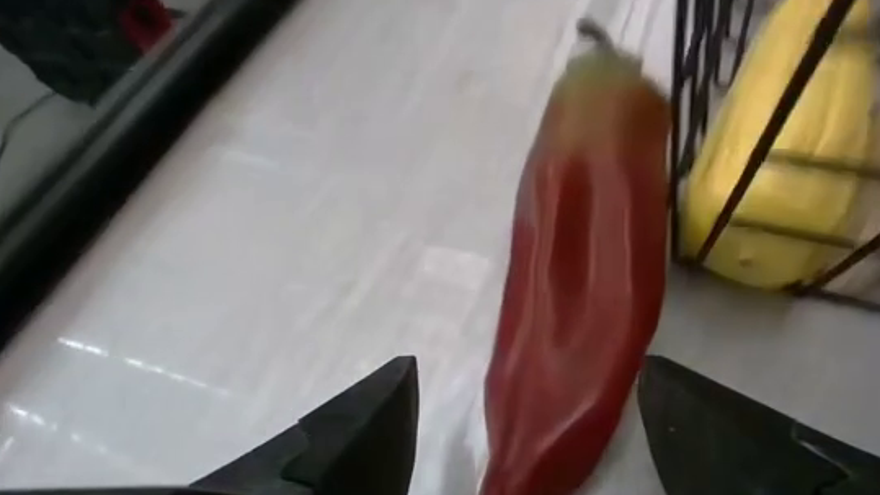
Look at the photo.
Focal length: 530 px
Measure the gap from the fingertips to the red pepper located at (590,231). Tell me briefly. About 4 centimeters from the red pepper located at (590,231).
